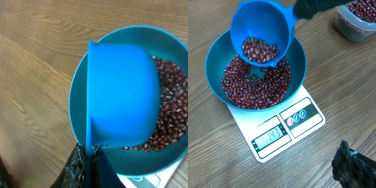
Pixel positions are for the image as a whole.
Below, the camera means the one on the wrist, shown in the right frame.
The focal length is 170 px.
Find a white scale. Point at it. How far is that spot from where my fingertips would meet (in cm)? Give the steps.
Where the fingertips would meet: pixel (256, 154), depth ≈ 9.5 cm
White scale: pixel (252, 125), depth ≈ 32.5 cm
Forward = object depth - fingertip depth = 32.5 - 9.5 = 23.0 cm
Right of the fingertips ≈ -0.9 cm
Down from the fingertips ≈ 2.6 cm
Straight-line distance = √(forward² + right² + down²) = √(23.0² + (-0.9)² + 2.6²) = 23.2 cm
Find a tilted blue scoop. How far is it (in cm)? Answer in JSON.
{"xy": [262, 23], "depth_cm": 22.9}
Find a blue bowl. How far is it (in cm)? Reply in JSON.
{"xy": [215, 78], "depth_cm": 30.4}
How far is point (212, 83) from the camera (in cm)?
28.3
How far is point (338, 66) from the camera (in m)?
0.381
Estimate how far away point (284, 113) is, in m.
0.329
